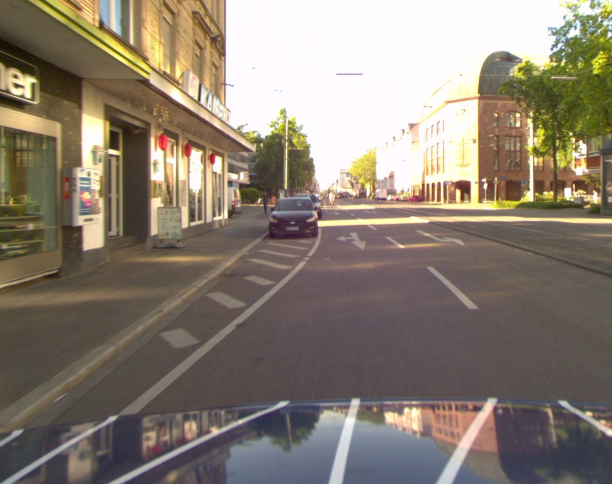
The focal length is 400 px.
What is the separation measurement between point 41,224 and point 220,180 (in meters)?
11.8

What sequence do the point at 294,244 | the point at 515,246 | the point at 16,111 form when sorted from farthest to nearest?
the point at 294,244 → the point at 515,246 → the point at 16,111

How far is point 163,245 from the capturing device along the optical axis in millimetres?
12385

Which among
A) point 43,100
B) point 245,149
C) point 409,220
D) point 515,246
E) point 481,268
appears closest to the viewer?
point 43,100

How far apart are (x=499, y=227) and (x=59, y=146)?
15.2 m

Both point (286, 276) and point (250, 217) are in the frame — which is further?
point (250, 217)

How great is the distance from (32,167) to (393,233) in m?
11.5

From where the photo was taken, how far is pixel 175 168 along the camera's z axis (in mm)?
13079

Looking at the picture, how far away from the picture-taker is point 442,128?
63791 millimetres

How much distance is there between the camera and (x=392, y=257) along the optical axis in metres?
10.3

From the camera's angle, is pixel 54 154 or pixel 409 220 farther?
pixel 409 220

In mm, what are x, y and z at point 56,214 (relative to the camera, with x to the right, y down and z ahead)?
(-4130, -518, 7412)

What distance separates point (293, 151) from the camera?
60.8 m

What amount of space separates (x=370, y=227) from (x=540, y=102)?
28949mm

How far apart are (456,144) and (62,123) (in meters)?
60.2

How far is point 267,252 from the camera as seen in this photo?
12.0m

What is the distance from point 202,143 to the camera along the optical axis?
15.9 meters

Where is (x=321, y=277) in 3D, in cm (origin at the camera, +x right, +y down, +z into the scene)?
(38, 69, 822)

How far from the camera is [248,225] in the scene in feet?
69.7

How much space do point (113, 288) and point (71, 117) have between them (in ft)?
10.5

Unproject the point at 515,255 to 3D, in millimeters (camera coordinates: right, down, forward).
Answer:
(5230, 346, 9508)

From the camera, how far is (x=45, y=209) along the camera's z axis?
751cm
